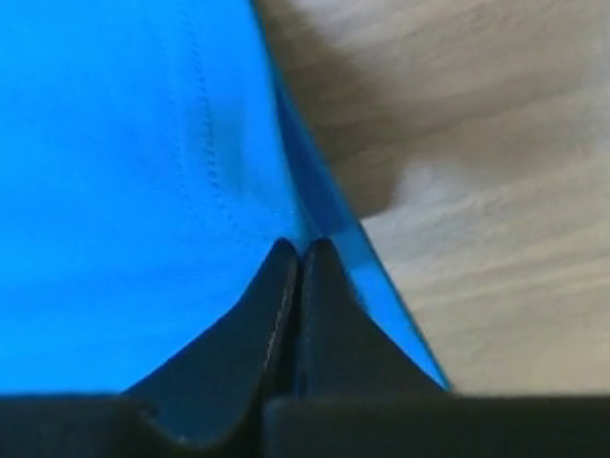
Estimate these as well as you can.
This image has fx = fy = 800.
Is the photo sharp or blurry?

The photo is rather blurry, with soft edges and little fine detail.

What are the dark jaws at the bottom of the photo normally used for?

They are normally used for gripping and picking up objects.

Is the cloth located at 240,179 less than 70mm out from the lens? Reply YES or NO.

NO.

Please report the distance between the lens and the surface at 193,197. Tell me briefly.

Approximately 179mm.

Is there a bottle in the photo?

No, there is no bottle in view.

